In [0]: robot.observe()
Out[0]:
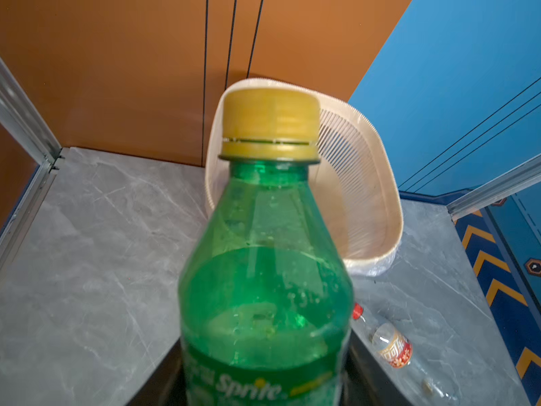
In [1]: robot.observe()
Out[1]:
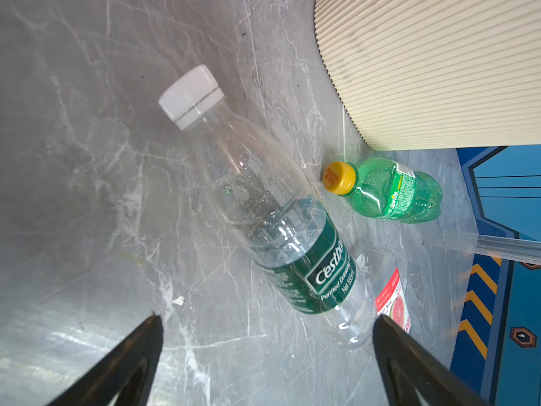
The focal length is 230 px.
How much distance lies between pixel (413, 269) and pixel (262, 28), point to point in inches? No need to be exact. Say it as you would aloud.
Sixteen inches.
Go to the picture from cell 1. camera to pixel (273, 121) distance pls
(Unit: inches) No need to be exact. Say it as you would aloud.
Eight inches.
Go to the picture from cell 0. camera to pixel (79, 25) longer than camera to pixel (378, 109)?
No.
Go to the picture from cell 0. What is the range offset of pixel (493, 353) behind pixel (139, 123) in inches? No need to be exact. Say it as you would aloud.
Four inches.
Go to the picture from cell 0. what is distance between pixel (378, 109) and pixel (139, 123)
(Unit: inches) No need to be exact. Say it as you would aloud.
Twenty inches.
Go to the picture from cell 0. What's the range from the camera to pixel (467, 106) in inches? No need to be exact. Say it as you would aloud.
Eighteen inches.
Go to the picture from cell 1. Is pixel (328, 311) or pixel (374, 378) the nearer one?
Pixel (328, 311).
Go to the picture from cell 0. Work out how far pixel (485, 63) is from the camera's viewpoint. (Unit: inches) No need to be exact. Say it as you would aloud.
Sixteen inches.
